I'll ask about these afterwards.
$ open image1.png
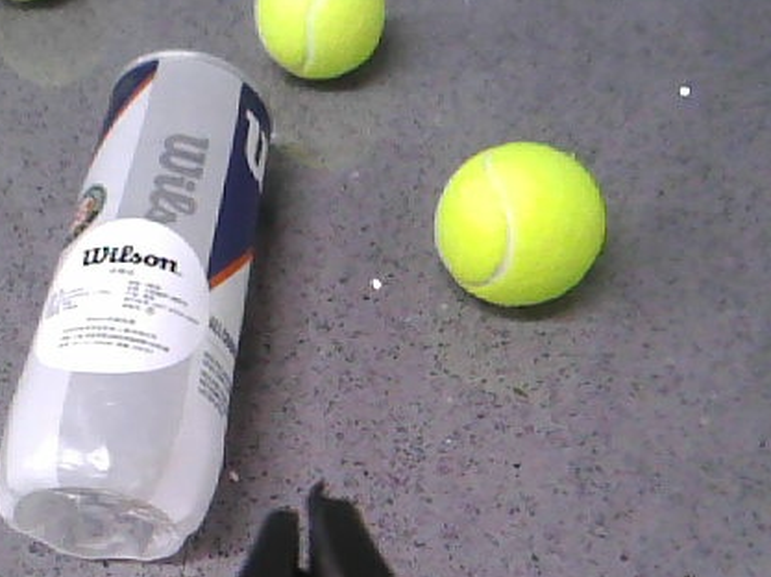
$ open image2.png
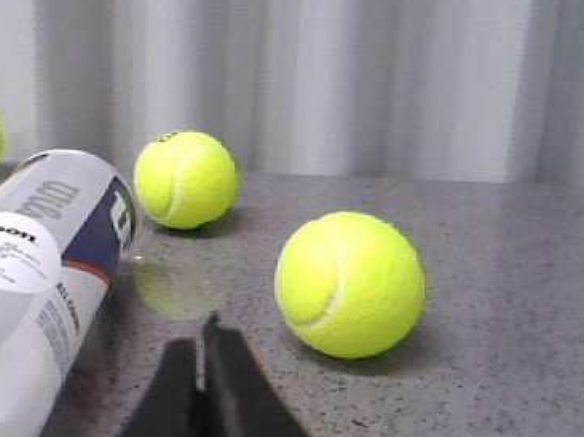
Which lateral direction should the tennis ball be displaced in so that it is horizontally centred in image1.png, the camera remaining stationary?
left
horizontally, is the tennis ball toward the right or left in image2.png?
left
